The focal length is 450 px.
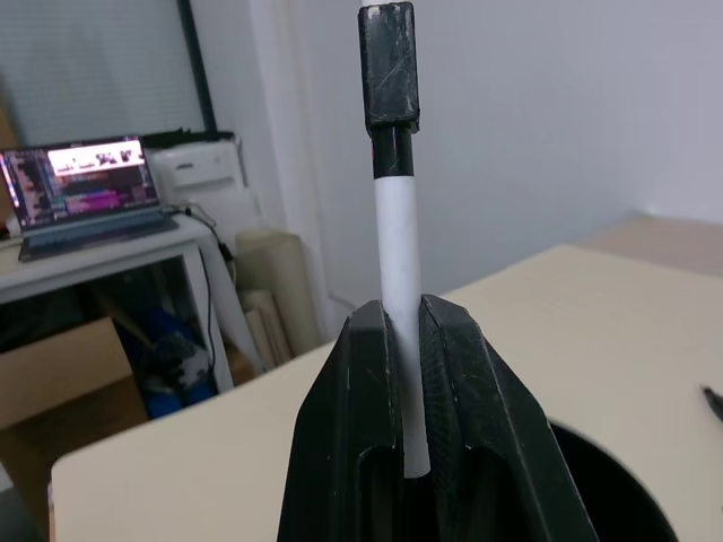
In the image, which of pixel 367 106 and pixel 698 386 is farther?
pixel 698 386

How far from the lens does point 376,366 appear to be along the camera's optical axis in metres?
0.071

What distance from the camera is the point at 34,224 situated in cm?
102.9

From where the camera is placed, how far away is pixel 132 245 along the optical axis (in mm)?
944

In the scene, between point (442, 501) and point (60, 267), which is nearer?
point (442, 501)

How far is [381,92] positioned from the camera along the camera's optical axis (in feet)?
0.315

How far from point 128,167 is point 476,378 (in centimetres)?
124.9

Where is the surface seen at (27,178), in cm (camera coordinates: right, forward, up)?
(-77.2, 101.6, 21.3)

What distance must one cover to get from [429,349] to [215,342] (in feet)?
3.550

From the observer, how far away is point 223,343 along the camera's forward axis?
43.31 inches

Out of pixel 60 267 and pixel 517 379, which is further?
pixel 60 267

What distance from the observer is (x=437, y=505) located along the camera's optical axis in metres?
0.067

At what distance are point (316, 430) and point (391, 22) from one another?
83 millimetres

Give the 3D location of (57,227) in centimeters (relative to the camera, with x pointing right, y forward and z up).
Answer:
(-72.7, 105.2, 10.4)

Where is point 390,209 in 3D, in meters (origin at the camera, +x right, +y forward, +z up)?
(0.006, 0.095, 0.013)

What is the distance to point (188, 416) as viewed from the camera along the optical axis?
342 millimetres

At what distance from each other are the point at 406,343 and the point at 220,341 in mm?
1075

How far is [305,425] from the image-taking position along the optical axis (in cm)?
6.5

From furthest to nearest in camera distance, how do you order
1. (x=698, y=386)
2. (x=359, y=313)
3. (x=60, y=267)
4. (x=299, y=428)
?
(x=60, y=267), (x=698, y=386), (x=359, y=313), (x=299, y=428)

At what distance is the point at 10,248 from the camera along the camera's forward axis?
39.68 inches

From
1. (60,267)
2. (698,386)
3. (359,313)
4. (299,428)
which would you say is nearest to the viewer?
(299,428)

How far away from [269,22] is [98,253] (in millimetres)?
723
